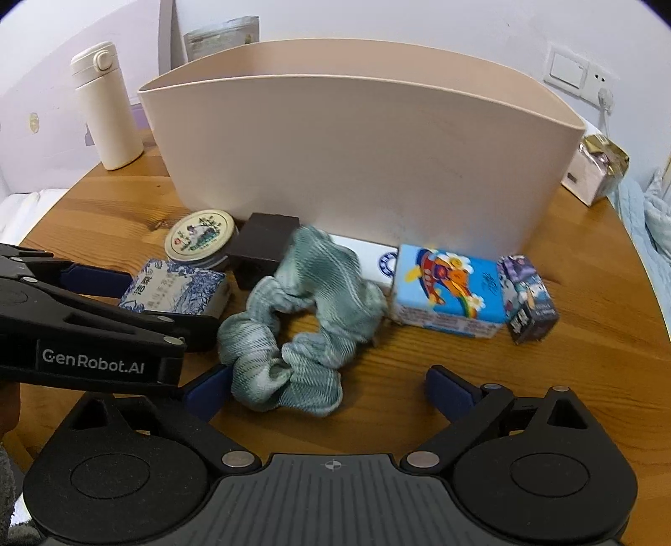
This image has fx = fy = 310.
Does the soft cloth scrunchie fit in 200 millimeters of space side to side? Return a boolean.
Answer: True
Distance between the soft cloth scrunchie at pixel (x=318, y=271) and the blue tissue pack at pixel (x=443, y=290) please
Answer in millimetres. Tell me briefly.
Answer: Around 72 millimeters.
